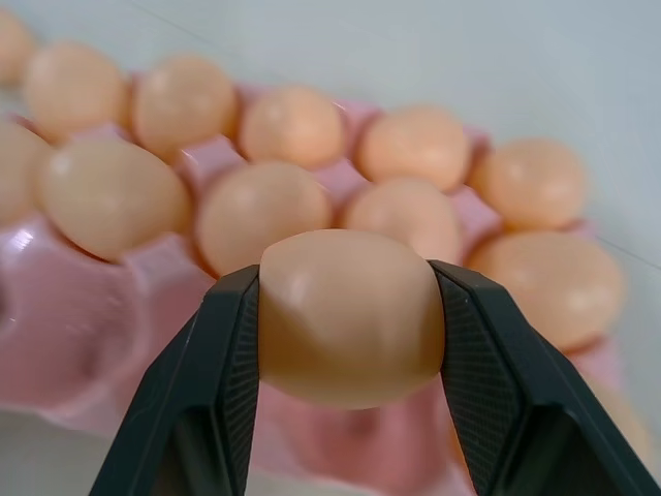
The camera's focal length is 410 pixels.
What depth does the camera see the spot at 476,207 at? About 13 centimetres.
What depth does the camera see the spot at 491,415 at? About 7 centimetres.
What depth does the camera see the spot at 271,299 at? About 8 centimetres.
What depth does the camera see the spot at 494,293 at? About 8 centimetres.
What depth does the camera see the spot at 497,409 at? About 6 centimetres.
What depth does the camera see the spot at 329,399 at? About 8 centimetres.
